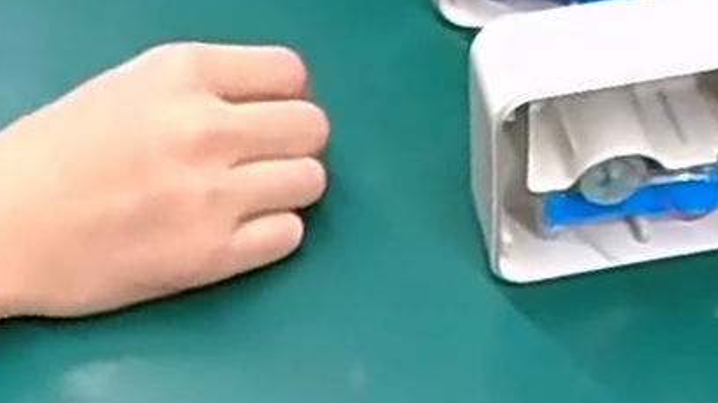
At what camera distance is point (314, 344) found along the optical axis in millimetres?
471

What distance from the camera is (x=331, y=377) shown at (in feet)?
1.512

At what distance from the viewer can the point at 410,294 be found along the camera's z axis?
48.0 centimetres

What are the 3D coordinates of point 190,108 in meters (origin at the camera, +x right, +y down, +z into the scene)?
(-0.060, -0.033, 0.465)

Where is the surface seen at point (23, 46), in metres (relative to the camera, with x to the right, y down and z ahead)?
(-0.152, -0.070, 0.596)

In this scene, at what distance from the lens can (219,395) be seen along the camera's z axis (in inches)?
18.25

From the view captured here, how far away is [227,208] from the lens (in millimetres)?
468

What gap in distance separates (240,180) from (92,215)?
5.3 cm

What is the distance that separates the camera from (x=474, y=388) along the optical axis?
45.2cm

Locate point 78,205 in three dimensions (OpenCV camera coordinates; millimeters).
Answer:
(-99, 1, 463)

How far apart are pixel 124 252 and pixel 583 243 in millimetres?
169

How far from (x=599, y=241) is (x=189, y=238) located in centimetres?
15.3

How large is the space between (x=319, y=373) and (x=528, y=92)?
125 millimetres

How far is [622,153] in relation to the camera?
1.467ft

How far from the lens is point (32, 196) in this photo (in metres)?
0.464

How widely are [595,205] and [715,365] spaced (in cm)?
7.0

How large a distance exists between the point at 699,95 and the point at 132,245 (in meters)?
0.210

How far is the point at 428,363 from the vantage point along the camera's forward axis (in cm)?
46.0
